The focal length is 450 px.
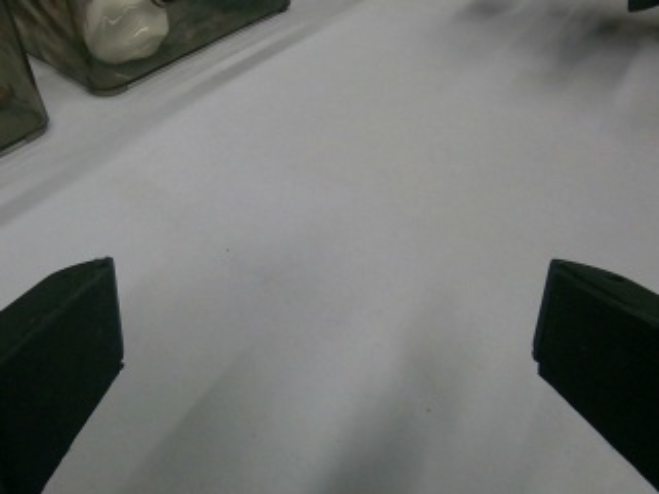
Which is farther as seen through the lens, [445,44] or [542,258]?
[445,44]

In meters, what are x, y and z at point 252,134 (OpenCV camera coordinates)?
(-0.035, -0.050, 0.196)

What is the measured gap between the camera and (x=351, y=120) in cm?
21.5

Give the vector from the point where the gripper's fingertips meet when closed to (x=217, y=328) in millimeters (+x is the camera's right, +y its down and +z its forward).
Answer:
(-34, 18, 22)

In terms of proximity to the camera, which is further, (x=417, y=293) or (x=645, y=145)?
(x=645, y=145)

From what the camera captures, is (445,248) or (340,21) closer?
(445,248)

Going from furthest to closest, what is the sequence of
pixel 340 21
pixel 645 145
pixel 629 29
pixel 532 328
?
1. pixel 629 29
2. pixel 340 21
3. pixel 645 145
4. pixel 532 328

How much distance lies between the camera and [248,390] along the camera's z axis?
12.5cm

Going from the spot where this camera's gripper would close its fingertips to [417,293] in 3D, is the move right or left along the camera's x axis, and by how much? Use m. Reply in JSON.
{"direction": "right", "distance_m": 0.031}

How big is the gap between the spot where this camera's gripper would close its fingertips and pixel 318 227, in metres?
0.06

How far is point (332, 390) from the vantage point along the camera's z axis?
0.427ft

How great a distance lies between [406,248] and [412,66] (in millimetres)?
136

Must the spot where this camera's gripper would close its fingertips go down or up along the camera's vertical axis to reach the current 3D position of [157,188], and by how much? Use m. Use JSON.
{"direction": "up", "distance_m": 0.030}

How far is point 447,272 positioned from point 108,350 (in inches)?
4.71

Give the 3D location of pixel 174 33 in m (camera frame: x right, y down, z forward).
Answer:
(-0.075, -0.103, 0.210)

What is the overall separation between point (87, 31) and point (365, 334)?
6.46 inches

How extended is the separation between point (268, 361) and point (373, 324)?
0.119 feet

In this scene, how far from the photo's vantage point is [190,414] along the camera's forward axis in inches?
4.65

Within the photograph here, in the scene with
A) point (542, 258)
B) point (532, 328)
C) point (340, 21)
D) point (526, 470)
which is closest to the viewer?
point (526, 470)

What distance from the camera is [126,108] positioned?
19.5 cm

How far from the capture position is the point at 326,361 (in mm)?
135

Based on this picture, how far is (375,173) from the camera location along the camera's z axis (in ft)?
0.63

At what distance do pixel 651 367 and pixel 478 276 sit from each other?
0.333 feet

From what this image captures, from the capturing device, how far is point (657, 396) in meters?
0.07

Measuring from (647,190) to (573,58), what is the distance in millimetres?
121

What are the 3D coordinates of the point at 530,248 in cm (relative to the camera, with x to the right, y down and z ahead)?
(7.7, 0.0, 18.0)

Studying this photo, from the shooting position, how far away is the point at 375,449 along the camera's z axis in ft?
0.40
